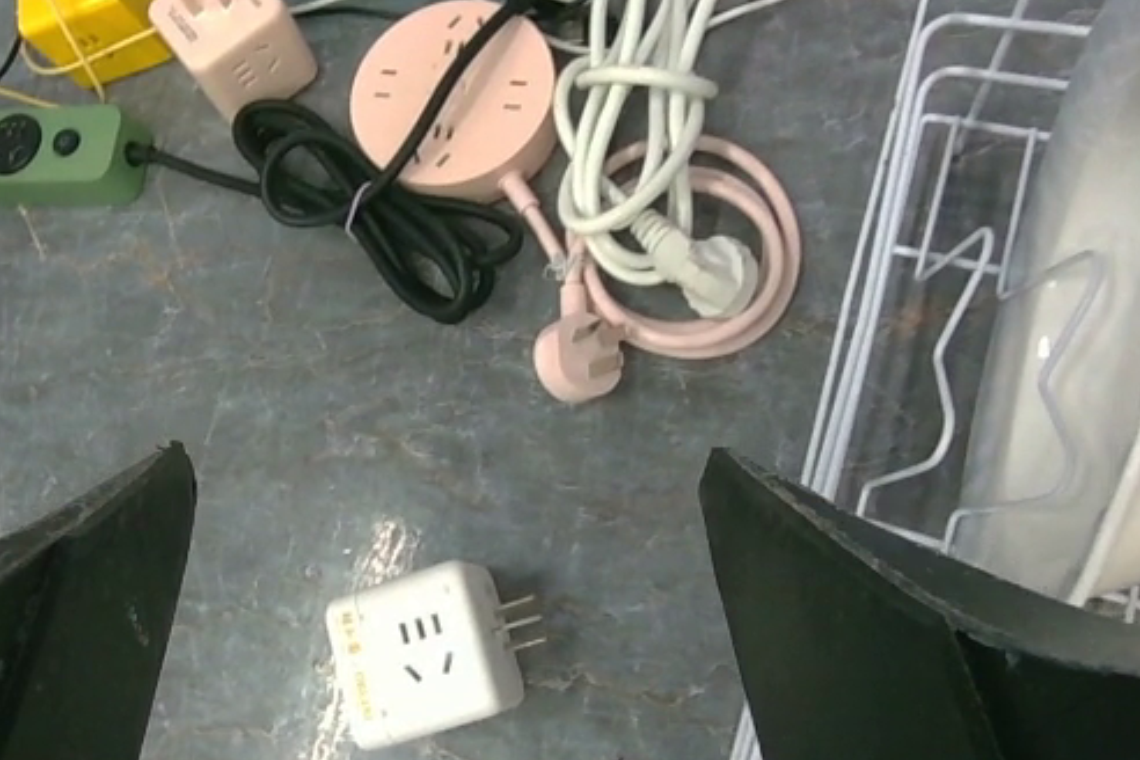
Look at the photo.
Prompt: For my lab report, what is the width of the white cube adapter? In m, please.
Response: about 0.056 metres

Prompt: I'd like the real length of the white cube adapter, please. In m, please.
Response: about 0.080 metres

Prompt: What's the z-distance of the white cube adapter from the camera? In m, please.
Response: about 0.329 metres

